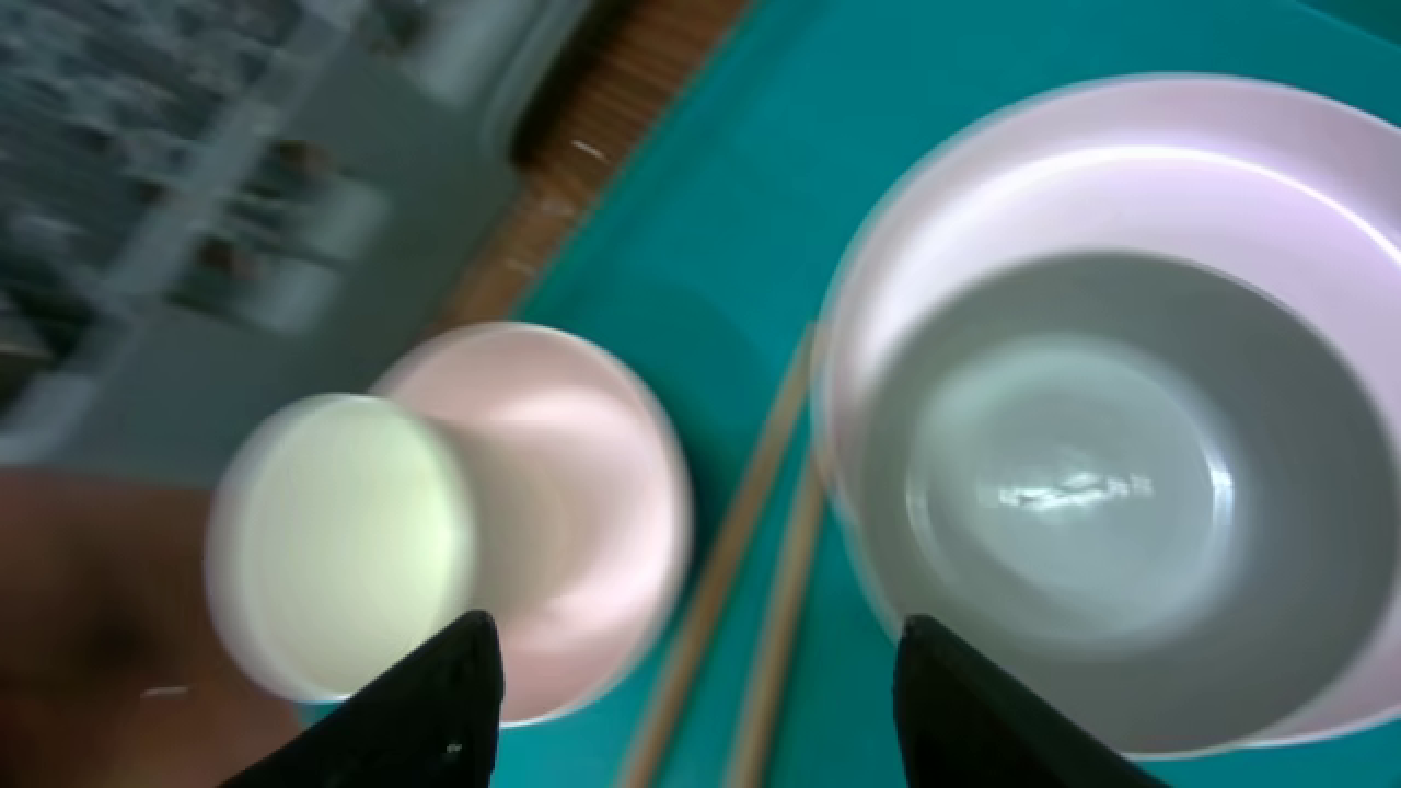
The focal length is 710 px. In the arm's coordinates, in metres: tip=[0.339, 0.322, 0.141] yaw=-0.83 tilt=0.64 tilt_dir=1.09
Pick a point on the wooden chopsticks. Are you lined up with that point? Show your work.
Wooden chopsticks: pixel (782, 589)
Spot straight below the gripper: (803, 568)
Error right in the image ≈ -0.007 m
Error up in the image ≈ -0.007 m
Image right, in the arm's axes = (cos(yaw), sin(yaw)) = (cos(-0.83), sin(-0.83)) = (0.675, -0.738)
Image up, in the arm's axes = (-sin(yaw), cos(yaw)) = (0.738, 0.675)
Move = error right × image right + error up × image up = -0.007 × (0.675, -0.738) + (-0.007) × (0.738, 0.675) = (-0.010, 0.000) m
Goal = tip + move = (0.339, 0.322) + (-0.010, 0.000) = (0.329, 0.322) m
Distance to move = √((-0.010)² + 0.000²) = 0.010 m
Lined up (within 0.02 m)? 0.010 < 0.02, so yes
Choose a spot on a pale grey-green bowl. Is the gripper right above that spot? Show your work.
Pale grey-green bowl: pixel (1117, 482)
Spot straight below the gripper: (803, 568)
Error right in the image ≈ 0.094 m
Error up in the image ≈ 0.028 m
Image right, in the arm's axes = (cos(yaw), sin(yaw)) = (cos(-0.83), sin(-0.83)) = (0.675, -0.738)
Image up, in the arm's axes = (-sin(yaw), cos(yaw)) = (0.738, 0.675)
Move = error right × image right + error up × image up = 0.094 × (0.675, -0.738) + 0.028 × (0.738, 0.675) = (0.084, -0.050) m
Goal = tip + move = (0.339, 0.322) + (0.084, -0.050) = (0.423, 0.272) m
Distance to move = √(0.084² + (-0.050)²) = 0.098 m
Lined up (within 0.02 m)? 0.098 ≥ 0.02, so no
